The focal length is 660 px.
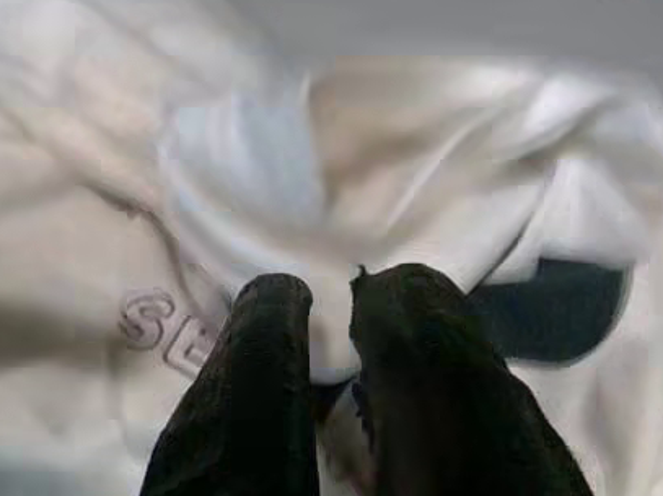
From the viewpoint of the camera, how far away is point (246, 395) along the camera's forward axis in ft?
0.226

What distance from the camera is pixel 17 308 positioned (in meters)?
0.169

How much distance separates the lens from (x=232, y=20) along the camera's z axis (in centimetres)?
28.3

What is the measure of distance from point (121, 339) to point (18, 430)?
0.035m

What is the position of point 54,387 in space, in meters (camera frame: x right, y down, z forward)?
(-0.069, 0.035, 0.158)

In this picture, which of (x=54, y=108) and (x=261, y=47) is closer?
(x=54, y=108)

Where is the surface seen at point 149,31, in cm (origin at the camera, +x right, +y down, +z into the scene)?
(-7.4, -8.8, 25.9)

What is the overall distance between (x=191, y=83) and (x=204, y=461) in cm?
19.7

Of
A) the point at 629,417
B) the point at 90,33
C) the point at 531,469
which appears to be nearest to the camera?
the point at 531,469

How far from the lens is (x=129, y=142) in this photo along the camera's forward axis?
0.212 metres

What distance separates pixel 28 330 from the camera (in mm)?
166

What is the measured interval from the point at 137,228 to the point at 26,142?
0.159 ft

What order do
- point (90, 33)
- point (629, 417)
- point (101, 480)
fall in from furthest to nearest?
point (90, 33)
point (629, 417)
point (101, 480)

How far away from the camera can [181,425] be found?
0.069m

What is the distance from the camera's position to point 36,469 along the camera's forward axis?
0.145 m

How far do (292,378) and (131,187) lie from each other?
0.146m

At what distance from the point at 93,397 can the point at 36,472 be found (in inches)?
0.85

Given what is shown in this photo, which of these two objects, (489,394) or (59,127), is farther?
(59,127)

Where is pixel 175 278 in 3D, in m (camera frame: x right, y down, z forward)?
(-0.046, 0.009, 0.190)

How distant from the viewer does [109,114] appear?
217mm

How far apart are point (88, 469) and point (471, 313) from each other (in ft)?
0.347

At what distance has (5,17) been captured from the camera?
0.811ft

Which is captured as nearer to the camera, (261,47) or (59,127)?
(59,127)
